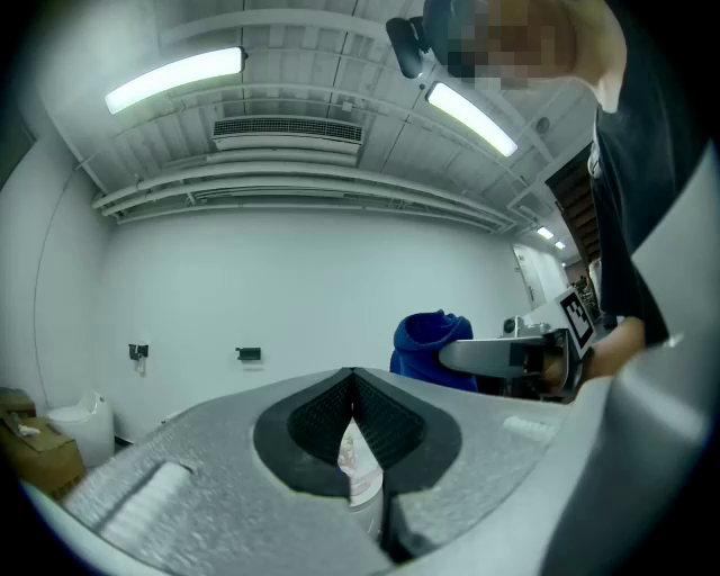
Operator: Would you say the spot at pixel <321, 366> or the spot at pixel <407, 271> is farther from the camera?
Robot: The spot at pixel <407, 271>
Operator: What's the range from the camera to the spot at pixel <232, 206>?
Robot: 1.43 metres
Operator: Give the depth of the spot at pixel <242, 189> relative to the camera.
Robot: 1.42 metres
